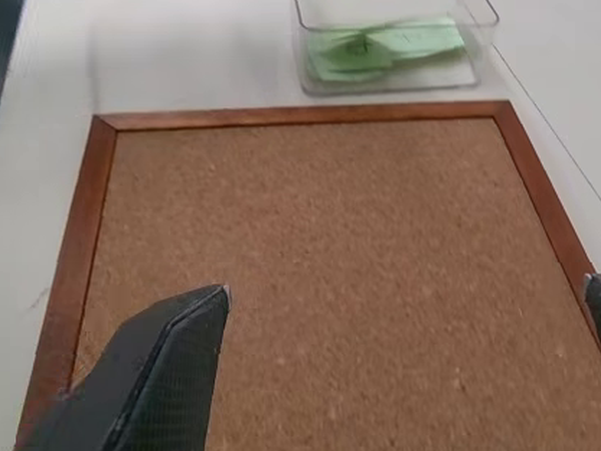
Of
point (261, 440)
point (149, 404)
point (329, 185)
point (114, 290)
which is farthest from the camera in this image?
point (329, 185)

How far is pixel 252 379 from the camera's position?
263mm

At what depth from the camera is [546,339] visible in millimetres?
274

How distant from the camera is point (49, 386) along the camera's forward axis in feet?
0.856

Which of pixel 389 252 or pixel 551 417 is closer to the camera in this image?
pixel 551 417

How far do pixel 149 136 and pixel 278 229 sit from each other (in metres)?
0.114

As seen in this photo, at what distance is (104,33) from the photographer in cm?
46.0

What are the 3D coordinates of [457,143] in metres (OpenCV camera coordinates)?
(0.105, -0.054, 0.372)

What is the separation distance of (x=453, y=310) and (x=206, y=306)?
0.219 m

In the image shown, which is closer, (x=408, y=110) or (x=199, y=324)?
(x=199, y=324)

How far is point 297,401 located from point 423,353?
6.4cm

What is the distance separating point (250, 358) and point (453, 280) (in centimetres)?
11.4

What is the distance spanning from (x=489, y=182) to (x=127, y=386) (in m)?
0.316

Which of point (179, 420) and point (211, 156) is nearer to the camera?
point (179, 420)

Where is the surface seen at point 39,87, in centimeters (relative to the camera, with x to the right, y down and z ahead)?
(-18.0, -9.6, 41.4)

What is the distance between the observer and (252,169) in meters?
0.353

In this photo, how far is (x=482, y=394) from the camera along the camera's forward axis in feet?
0.838

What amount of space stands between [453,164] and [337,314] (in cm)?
13.7

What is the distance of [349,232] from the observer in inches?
12.55

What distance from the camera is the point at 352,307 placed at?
0.287 metres

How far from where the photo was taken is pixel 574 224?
34.1cm

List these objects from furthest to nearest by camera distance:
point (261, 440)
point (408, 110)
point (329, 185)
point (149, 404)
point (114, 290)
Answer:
1. point (408, 110)
2. point (329, 185)
3. point (114, 290)
4. point (261, 440)
5. point (149, 404)

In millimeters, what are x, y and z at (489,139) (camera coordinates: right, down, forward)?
(127, -58, 374)
